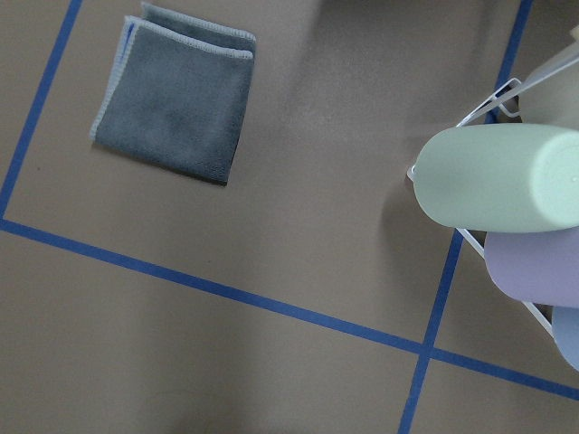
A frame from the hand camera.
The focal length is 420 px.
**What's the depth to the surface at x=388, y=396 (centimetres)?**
37.0 cm

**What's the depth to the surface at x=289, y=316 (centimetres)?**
37.1 cm

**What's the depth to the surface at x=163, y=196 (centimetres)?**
37.3 cm

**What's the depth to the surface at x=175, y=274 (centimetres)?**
37.0 cm

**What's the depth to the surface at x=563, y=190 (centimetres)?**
22.3 cm

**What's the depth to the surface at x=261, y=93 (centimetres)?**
38.1 cm

